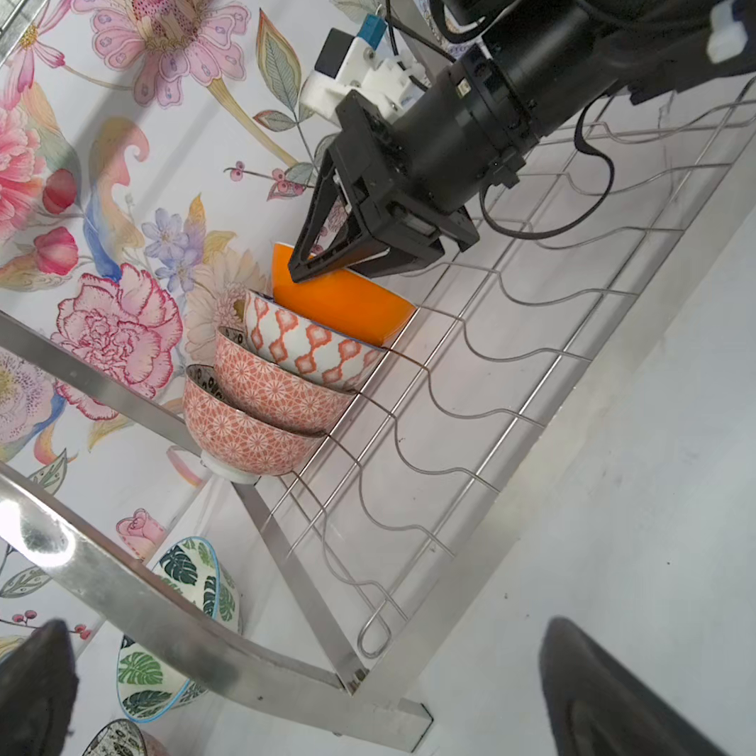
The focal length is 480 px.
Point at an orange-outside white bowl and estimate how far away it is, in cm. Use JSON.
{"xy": [341, 306], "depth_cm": 30.7}
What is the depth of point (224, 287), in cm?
53.5
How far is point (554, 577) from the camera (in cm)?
23.8
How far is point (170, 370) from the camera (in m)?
0.540
